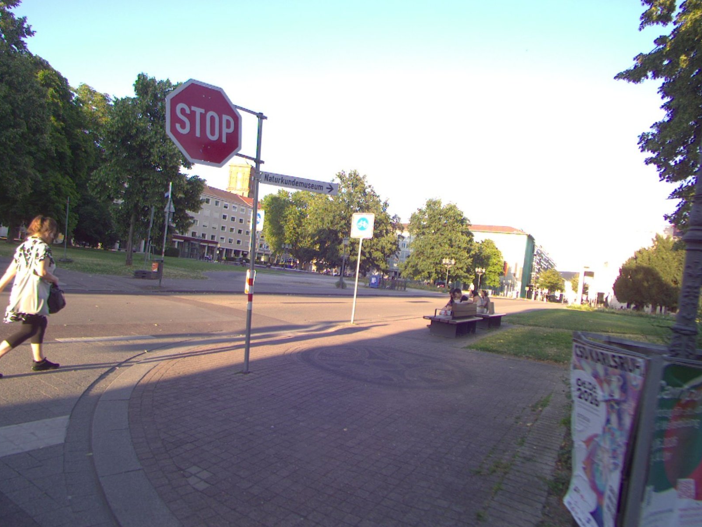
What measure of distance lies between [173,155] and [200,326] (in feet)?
44.6

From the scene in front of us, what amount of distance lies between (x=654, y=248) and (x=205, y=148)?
295ft

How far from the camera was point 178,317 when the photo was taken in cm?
961

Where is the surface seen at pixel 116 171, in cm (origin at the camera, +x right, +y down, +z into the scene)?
(-1082, -407, 1998)

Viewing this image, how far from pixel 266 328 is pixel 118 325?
3.22m

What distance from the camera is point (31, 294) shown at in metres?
4.36

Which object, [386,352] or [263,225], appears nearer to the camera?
[386,352]

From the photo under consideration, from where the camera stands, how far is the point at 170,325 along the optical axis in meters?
8.69

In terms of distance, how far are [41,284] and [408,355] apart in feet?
19.1

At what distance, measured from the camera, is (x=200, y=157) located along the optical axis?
485 centimetres

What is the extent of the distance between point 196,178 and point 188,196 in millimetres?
985

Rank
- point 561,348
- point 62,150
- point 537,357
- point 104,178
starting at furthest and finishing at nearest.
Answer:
point 62,150 → point 104,178 → point 561,348 → point 537,357

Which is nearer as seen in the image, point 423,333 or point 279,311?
point 423,333

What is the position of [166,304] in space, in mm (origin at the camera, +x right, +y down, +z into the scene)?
(-4818, 1027, 11284)

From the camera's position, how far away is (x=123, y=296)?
1193cm

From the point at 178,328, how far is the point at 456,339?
632 centimetres

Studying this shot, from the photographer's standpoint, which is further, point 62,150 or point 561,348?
point 62,150

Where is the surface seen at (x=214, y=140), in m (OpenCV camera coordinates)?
(-1.56, -1.35, 4.98)

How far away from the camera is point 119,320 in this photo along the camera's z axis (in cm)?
833

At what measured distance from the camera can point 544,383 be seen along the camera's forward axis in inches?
267

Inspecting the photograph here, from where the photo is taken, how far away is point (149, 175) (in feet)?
68.7

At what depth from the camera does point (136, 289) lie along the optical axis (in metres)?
15.0

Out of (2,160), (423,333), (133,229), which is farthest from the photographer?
(2,160)
